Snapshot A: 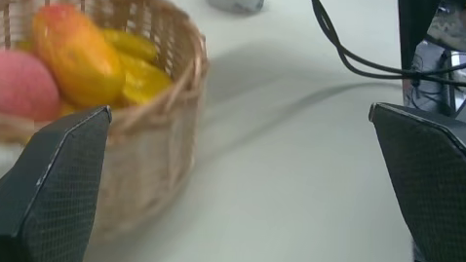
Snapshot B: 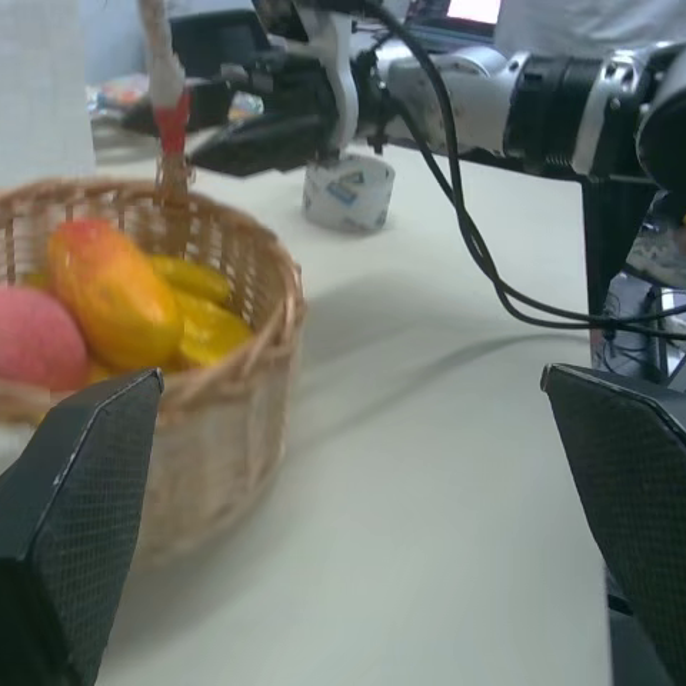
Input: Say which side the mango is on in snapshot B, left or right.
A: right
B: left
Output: B
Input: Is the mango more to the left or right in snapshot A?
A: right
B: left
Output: B
